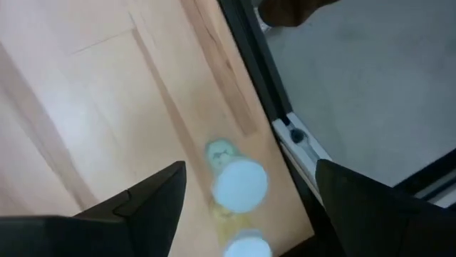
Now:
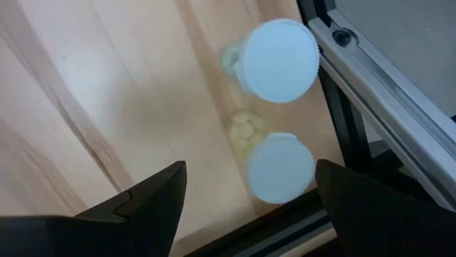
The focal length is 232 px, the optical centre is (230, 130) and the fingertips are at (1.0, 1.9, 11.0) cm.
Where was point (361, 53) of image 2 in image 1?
[309, 149]
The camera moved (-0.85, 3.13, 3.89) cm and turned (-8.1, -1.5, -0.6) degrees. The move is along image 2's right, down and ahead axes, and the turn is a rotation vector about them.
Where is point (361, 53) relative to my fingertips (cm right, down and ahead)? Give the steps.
Match in image 1: (309, 149)
Lens distortion: small
With the camera's turn undone = (309, 149) rotated by (8.1, 1.5, 0.6) degrees = (316, 117)
Shift in y = 117 − 53 = 64 px
Pixels from centre = 117 − 130 = -13 px
Depth = (focal length × move down − pixels from centre × move ahead) ÷ shift = (232 × 3.13 − (-13) × 3.89) ÷ 64 = (726.16 − (-50.57)) ÷ 64 = 776.73 ÷ 64 = 12.1 cm
Right of the camera = (x − centre x) × depth ÷ focal length = (361 − 230) × 12.1 ÷ 232 = 6.8 cm
Down from the camera = (y − centre y) × depth ÷ focal length = (53 − 130) × 12.1 ÷ 232 = -4.0 cm
Offset = (right, down, depth) − fingertips = (6.8, -4.0, 12.1) − (1.0, 1.9, 11.0) = (5.8, -5.9, 1.1) cm
Would the fingertips close on that exact spot? no
